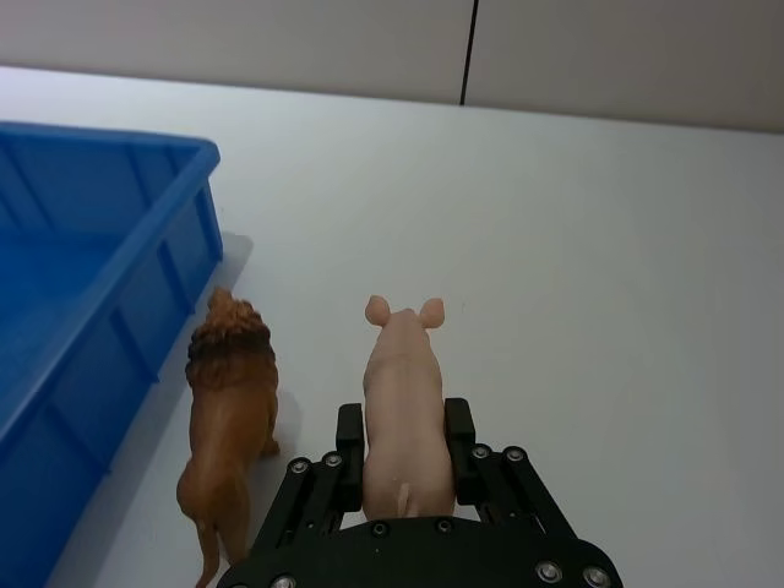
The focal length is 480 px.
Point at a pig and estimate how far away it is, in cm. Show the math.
Pixel: (401, 404)
Opposite edges: (365, 407), (443, 406)
Size in the image = sqrt((443 - 365)**2 + (407 - 406)**2) = 78 px
True size ~ 2.6 cm
Depth = focal length * true size / size in the image = 480 * 2.6 / 78 = 16.0 cm
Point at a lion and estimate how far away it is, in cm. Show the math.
Pixel: (232, 393)
Opposite edges: (222, 547), (240, 300)
Size in the image = sqrt((240 - 222)**2 + (547 - 300)**2) = 248 px
True size ~ 8.6 cm
Depth = focal length * true size / size in the image = 480 * 8.6 / 248 = 16.6 cm
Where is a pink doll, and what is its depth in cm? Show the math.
Pixel: (401, 368)
Opposite edges: (365, 407), (443, 406)
Size in the image = sqrt((443 - 365)**2 + (407 - 406)**2) = 78 px
True size ~ 2.6 cm
Depth = focal length * true size / size in the image = 480 * 2.6 / 78 = 16.0 cm
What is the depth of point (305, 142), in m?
0.421
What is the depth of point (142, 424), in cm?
22.1
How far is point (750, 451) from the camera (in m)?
0.226
